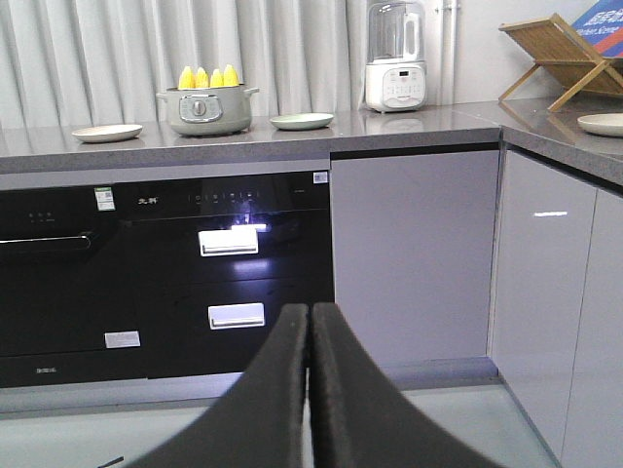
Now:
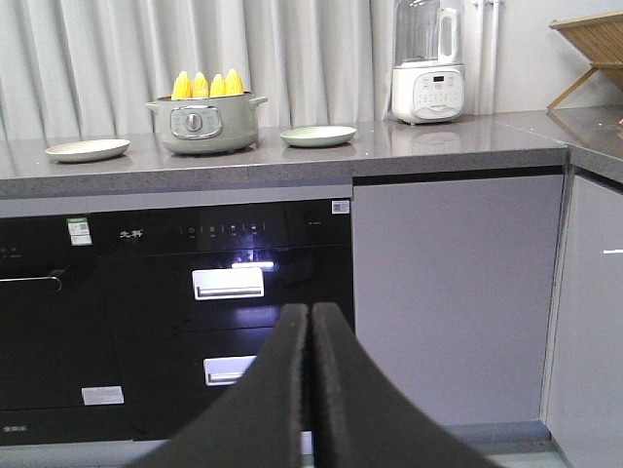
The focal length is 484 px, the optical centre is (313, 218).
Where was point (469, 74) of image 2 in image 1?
[432, 70]
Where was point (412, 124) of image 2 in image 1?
[382, 112]
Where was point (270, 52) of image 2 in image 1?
[260, 50]
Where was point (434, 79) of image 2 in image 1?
[400, 74]
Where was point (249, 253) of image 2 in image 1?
[246, 216]
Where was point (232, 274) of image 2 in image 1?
[231, 234]
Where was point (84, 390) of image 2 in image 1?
[106, 335]
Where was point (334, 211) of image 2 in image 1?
[315, 181]
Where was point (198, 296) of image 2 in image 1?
[203, 253]
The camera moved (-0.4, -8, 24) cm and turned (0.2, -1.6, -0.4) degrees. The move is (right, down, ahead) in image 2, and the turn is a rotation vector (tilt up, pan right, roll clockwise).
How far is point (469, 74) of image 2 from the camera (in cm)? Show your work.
Same point in image 1: (432, 70)
Lens distortion: small
With the camera's turn undone = (432, 70) rotated by (-0.2, 1.6, 0.4) degrees = (447, 72)
Parallax in x = 447 - 469 = -22 px
Pixels from centre = 447 - 313 = 134 px
Depth = (focal length × move right - pixels from centre × move ahead) / parallax = (484 × (-0.4) - 134 × 24) / (-22) = (-193.6 - 3216) / (-22) = -3409.6 / (-22) = 155.0 cm
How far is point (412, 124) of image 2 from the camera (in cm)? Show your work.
Same point in image 1: (382, 112)
Lens distortion: small
With the camera's turn undone = (382, 112) rotated by (-0.2, 1.6, 0.4) degrees = (397, 114)
Parallax in x = 397 - 412 = -15 px
Pixels from centre = 397 - 313 = 84 px
Depth = (focal length × move right - pixels from centre × move ahead) / parallax = (484 × (-0.4) - 84 × 24) / (-15) = (-193.6 - 2016) / (-15) = -2209.6 / (-15) = 147.3 cm
